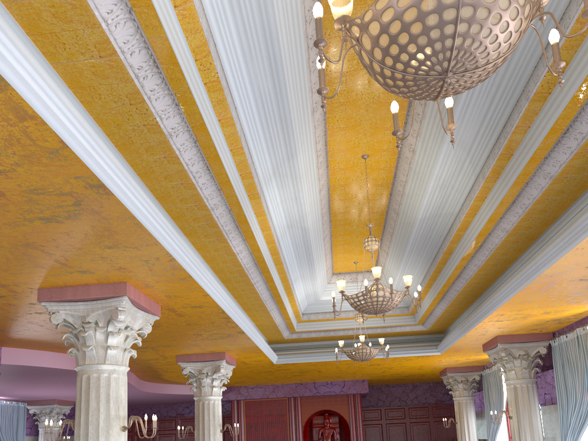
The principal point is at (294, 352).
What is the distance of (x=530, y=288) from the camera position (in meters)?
6.48

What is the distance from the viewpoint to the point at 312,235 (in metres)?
7.59

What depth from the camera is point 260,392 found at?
16.8 meters

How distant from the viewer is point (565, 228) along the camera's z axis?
17.1ft

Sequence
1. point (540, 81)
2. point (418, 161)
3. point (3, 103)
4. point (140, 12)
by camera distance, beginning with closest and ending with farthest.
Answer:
point (3, 103), point (140, 12), point (540, 81), point (418, 161)

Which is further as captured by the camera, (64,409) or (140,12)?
(64,409)

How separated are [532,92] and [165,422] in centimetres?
1746

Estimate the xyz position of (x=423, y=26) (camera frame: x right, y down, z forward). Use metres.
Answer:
(0.48, -1.21, 1.82)

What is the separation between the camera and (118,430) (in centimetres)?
564

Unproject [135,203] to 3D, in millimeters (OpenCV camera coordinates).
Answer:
(-1227, -1153, 3800)

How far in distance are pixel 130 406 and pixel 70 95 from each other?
17416 millimetres

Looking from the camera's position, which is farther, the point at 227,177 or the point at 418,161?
the point at 418,161

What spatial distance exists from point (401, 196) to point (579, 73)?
137 inches

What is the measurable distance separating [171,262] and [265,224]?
1659mm

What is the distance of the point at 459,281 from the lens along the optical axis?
26.6 feet

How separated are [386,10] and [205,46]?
1950mm

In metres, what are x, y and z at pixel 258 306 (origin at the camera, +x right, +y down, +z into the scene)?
(-0.65, -0.83, 8.88)

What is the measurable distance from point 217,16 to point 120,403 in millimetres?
4033

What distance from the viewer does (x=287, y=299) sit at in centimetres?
951

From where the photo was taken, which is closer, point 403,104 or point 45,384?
point 403,104

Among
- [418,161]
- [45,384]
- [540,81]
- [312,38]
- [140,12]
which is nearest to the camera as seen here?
[140,12]

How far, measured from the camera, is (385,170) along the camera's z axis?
261 inches

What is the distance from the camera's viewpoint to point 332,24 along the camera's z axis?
167 inches
